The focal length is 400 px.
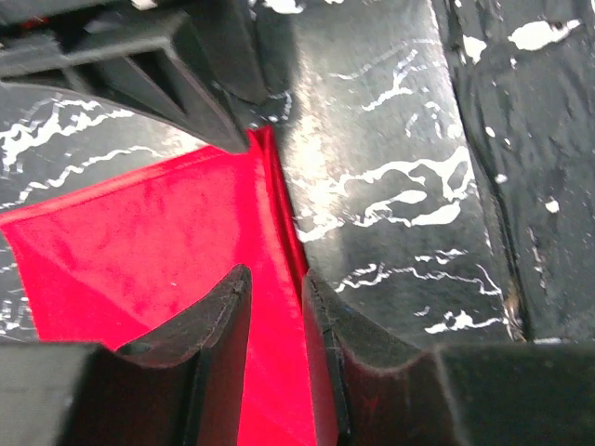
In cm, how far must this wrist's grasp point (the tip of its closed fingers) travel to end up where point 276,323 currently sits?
12.2

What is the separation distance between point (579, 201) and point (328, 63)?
15.7 centimetres

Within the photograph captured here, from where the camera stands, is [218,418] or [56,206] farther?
[56,206]

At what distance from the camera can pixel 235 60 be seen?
230 mm

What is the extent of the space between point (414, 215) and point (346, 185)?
4.3 centimetres

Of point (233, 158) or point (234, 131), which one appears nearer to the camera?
point (234, 131)

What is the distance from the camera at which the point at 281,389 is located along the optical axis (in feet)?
0.870

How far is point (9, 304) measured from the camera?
32.7 centimetres

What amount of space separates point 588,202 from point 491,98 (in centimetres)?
7.5

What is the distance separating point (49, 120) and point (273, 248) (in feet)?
0.657

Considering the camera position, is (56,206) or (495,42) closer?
(495,42)

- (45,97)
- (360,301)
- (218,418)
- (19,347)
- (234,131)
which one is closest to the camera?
(19,347)

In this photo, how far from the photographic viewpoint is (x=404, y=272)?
0.797 ft

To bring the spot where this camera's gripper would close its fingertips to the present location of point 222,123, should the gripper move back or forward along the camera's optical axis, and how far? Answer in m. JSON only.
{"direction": "forward", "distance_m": 0.055}

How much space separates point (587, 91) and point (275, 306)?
209 mm

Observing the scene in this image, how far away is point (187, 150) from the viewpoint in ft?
0.883

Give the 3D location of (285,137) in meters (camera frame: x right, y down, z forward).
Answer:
(-0.008, -0.054, 0.251)

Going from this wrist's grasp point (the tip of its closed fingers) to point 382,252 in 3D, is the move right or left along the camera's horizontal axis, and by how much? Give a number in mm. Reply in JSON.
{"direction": "right", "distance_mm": 60}

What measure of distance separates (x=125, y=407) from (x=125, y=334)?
0.284 metres

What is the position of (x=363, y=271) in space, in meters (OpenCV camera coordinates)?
(0.040, 0.030, 0.249)

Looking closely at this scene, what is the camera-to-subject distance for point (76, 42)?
17.0 centimetres

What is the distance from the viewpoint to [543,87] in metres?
0.215

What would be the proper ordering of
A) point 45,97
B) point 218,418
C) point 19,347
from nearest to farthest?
point 19,347
point 218,418
point 45,97

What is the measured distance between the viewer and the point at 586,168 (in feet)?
0.703

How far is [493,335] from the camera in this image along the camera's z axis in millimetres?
234

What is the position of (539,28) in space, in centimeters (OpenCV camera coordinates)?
(12.6, -10.1, 21.3)

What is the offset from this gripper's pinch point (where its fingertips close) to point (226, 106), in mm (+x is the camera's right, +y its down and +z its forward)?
(-27, -77, 49)
